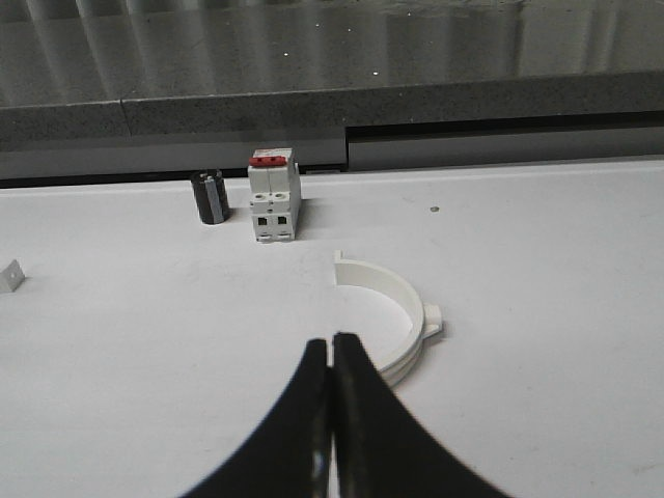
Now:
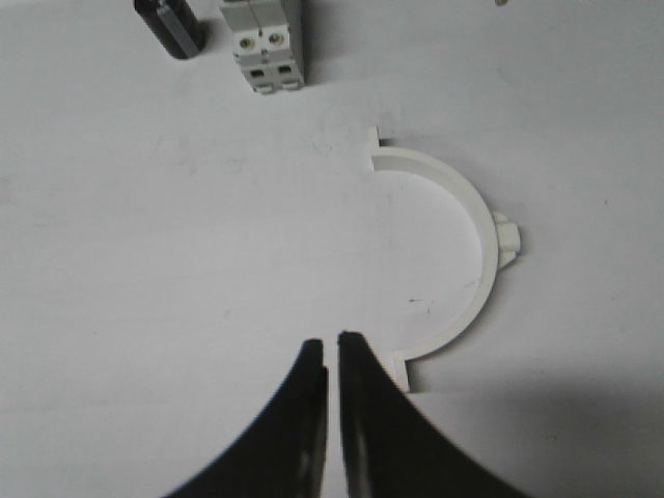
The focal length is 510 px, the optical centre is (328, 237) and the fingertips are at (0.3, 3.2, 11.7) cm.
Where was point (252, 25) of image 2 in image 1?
[266, 189]
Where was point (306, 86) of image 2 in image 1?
[295, 240]
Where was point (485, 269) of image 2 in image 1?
[411, 332]
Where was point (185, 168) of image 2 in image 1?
[190, 278]
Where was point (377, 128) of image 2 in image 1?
[341, 251]
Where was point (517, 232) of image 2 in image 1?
[439, 311]
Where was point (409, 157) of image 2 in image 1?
[363, 265]
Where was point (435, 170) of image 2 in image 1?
[382, 273]
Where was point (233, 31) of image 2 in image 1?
[253, 192]
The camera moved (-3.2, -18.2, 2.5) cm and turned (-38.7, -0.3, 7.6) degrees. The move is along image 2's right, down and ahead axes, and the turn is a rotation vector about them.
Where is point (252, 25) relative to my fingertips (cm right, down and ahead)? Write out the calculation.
In image 1: (266, 189)
Lens distortion: small
Without the rotation = (266, 189) rotated by (38.7, 0.3, -7.6) degrees = (209, -241)
Shift in y = -241 - 25 = -266 px
Pixels from centre = -241 - 237 = -478 px
Depth = (focal length * move down - pixels from centre * move ahead) / shift = (510 * (-18.2) - (-478) * 2.5) / (-266) = (-9282 - (-1195)) / (-266) = -8087 / (-266) = 30.4 cm
Right of the camera = (x - centre x) * depth / focal length = (252 - 328) * 30.4 / 510 = -4.5 cm
Down from the camera = (y - centre y) * depth / focal length = (25 - 237) * 30.4 / 510 = -12.6 cm
From the fingertips = (right, down, depth) - fingertips = (-4.5, -12.6, 30.4) - (0.3, 3.2, 11.7) = (-4.8, -15.8, 18.7) cm
Would closing now pinch that exact spot? no
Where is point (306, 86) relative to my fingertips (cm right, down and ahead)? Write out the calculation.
In image 1: (295, 240)
Lens distortion: small
Without the rotation = (295, 240) rotated by (38.7, 0.3, -7.6) degrees = (262, -159)
Shift in y = -159 - 86 = -245 px
Pixels from centre = -159 - 237 = -396 px
Depth = (focal length * move down - pixels from centre * move ahead) / shift = (510 * (-18.2) - (-396) * 2.5) / (-245) = (-9282 - (-990)) / (-245) = -8292 / (-245) = 33.8 cm
Right of the camera = (x - centre x) * depth / focal length = (306 - 328) * 33.8 / 510 = -1.5 cm
Down from the camera = (y - centre y) * depth / focal length = (86 - 237) * 33.8 / 510 = -10.0 cm
From the fingertips = (right, down, depth) - fingertips = (-1.5, -10.0, 33.8) - (0.3, 3.2, 11.7) = (-1.8, -13.2, 22.1) cm
Would closing now pinch that exact spot? no
